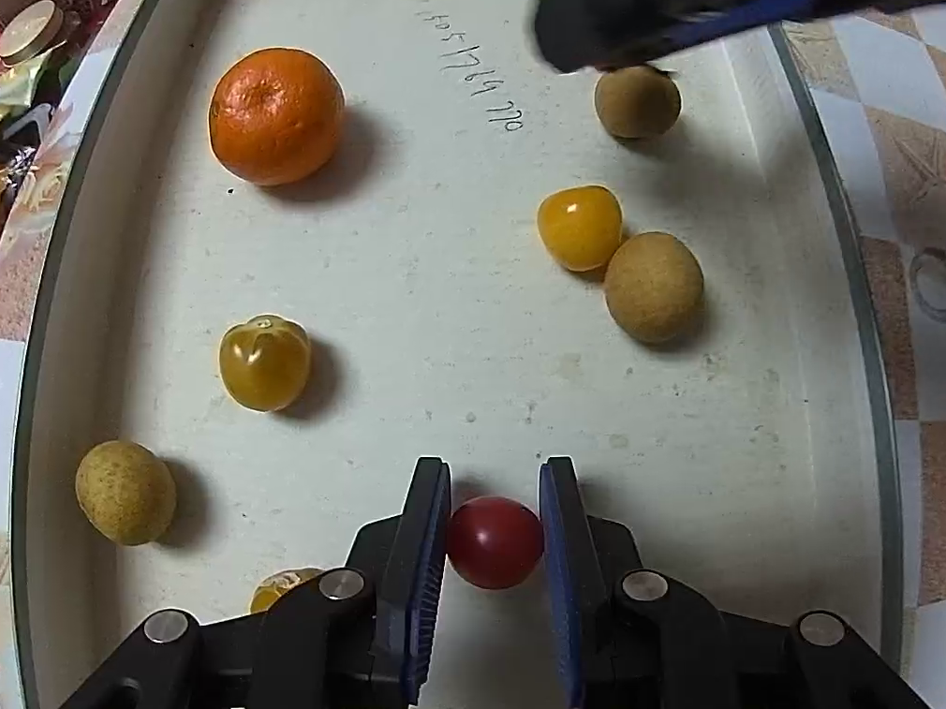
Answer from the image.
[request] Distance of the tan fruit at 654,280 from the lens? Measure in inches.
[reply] 5.1 inches
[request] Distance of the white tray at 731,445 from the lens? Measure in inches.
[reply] 5.6 inches
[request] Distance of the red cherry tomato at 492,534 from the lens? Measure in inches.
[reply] 4.2 inches
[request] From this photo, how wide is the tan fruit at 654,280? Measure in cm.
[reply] 2.5 centimetres
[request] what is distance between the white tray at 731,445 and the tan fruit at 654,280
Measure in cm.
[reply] 5.1 centimetres
